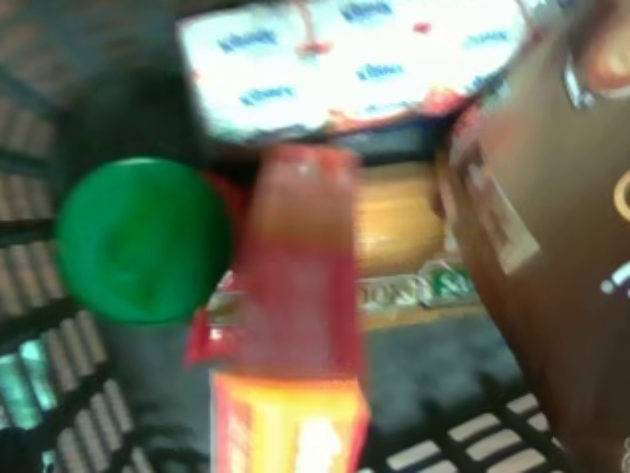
1. I want to know how far the spot at (533, 217) is from the spot at (72, 362).
a: 37 cm
b: 19 cm
b: 19 cm
2. Please tell me whether the spot at (120, 386) or the spot at (6, 187) is farther from the camera.
a: the spot at (6, 187)
b: the spot at (120, 386)
b: the spot at (120, 386)
3. Depth estimate for the spot at (72, 362), please.
a: 16 cm
b: 27 cm
b: 27 cm
4. The spot at (120, 386) and the spot at (187, 400): distance?
a: 2 cm
b: 3 cm
c: 6 cm
d: 10 cm
b: 3 cm
5. How far apart are the spot at (169, 376) and the spot at (6, 187) in real space, point to point?
a: 8 cm
b: 5 cm
c: 12 cm
c: 12 cm
